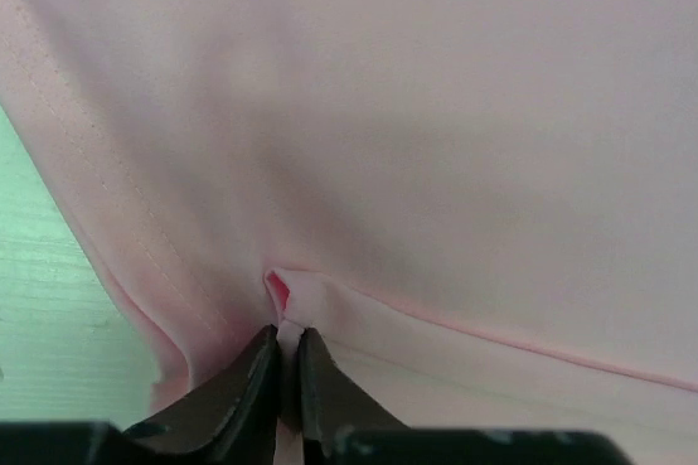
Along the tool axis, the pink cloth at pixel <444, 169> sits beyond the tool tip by 0.04 metres.
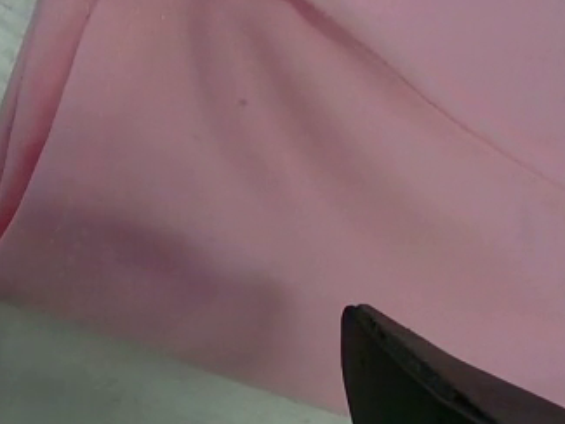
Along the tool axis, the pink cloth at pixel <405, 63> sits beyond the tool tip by 0.08 metres.
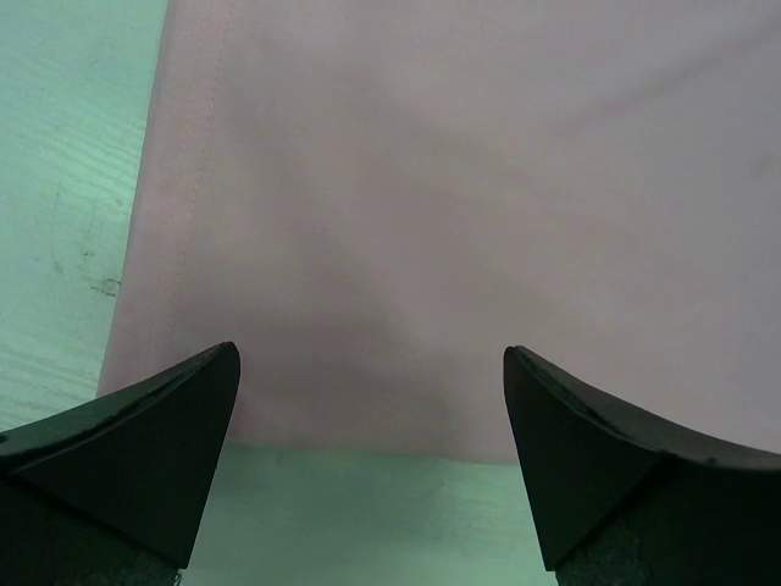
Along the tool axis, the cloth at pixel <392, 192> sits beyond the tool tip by 0.07 metres.
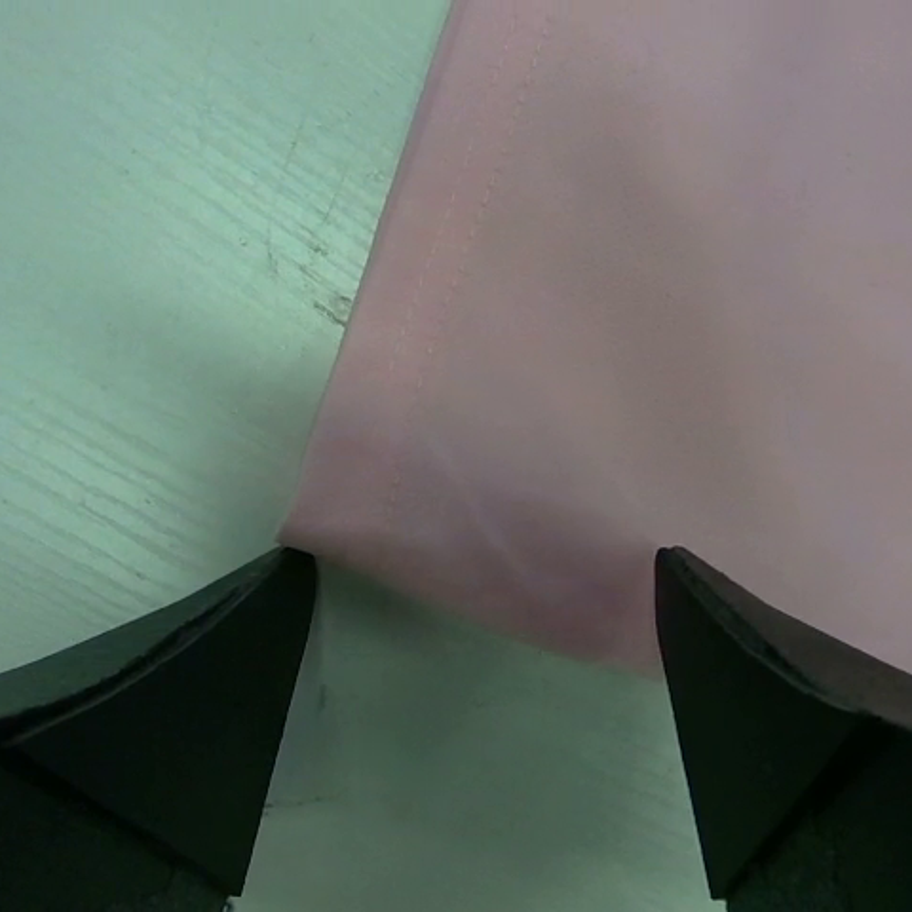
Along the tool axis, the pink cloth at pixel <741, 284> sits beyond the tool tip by 0.05 metres.
